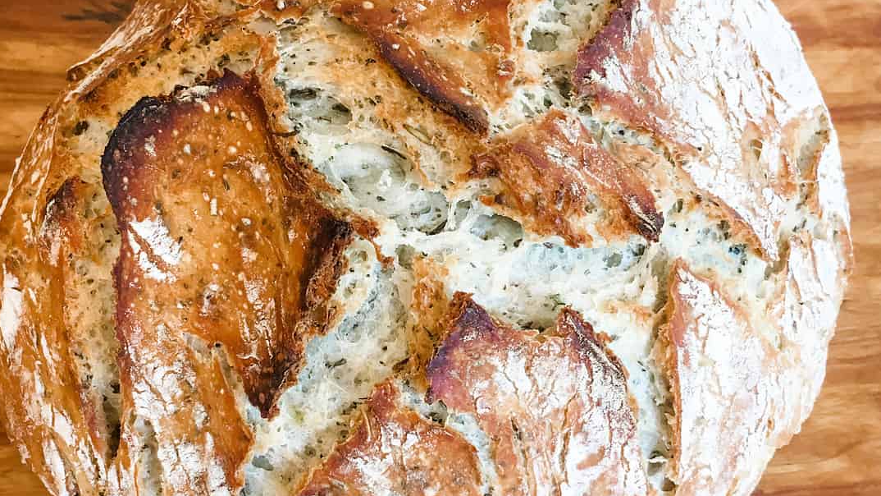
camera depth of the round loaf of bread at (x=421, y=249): 13.8 inches.
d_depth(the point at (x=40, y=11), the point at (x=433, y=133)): 4.8 inches.
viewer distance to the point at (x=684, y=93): 14.6 inches.
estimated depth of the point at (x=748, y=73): 15.3 inches.
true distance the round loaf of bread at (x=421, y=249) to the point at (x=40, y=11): 7.8 inches.
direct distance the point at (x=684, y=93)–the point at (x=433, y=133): 2.9 inches.
